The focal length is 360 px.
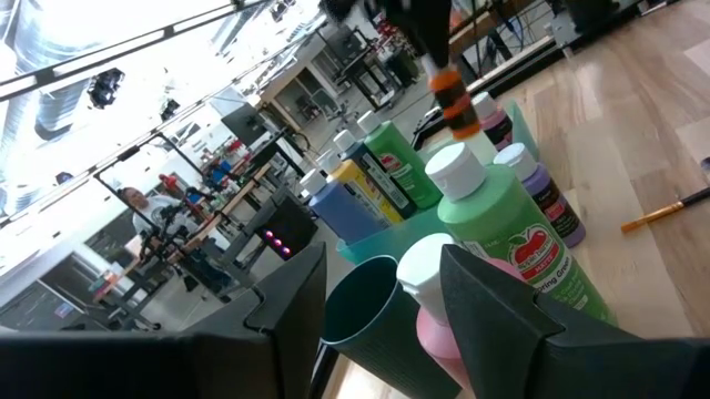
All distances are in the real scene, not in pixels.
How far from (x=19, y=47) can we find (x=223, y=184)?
1640 mm

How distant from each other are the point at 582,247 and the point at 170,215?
3.219 m

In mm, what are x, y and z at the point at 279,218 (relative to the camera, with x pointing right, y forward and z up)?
(-734, 3360, -145)

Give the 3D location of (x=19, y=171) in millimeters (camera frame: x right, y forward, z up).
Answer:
(-3128, 3287, 298)

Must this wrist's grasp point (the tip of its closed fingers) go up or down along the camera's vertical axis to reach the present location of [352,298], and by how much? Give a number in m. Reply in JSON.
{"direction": "down", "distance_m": 0.062}

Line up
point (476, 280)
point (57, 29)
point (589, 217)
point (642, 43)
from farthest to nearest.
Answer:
point (57, 29)
point (642, 43)
point (589, 217)
point (476, 280)

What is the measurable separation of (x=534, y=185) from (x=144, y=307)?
3951 mm

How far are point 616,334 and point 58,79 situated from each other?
3400 mm

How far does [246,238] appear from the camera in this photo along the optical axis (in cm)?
306.0

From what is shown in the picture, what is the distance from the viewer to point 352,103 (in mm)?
5025

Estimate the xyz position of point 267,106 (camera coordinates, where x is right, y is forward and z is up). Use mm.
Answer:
(-1150, 4600, 1237)

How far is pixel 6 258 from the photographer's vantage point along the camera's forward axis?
319.0 cm

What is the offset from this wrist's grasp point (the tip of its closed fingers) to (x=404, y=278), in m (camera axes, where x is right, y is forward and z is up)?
(0.007, 0.023, -0.009)

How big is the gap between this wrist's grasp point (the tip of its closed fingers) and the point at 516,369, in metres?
0.049

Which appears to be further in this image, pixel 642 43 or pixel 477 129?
pixel 642 43

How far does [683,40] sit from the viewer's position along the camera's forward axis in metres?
0.411

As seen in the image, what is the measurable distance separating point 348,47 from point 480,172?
16.326 ft

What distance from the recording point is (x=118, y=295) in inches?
131.42

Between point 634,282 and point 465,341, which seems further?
point 634,282

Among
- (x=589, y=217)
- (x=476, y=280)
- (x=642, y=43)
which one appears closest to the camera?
(x=476, y=280)

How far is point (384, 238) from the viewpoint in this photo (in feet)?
1.419

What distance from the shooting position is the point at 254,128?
11.442 feet

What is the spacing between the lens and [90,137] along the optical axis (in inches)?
143.12

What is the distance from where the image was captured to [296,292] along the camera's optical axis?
0.073 meters

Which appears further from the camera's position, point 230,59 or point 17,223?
point 230,59

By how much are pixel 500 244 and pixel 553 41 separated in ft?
2.100

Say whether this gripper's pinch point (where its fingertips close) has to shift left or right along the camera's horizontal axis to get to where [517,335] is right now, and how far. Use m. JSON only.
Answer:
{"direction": "right", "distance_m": 0.019}
